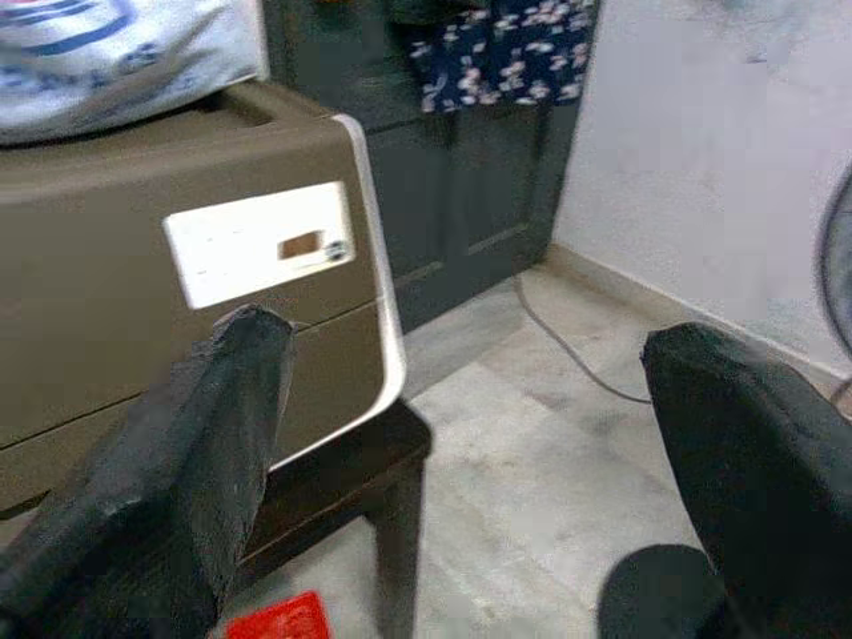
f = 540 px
Give me the width of the white label, please. Use mm. Number only.
49
Report the depth value at the white label. Use mm. Number only.
285
real length of the white label (mm)? Number only.
102
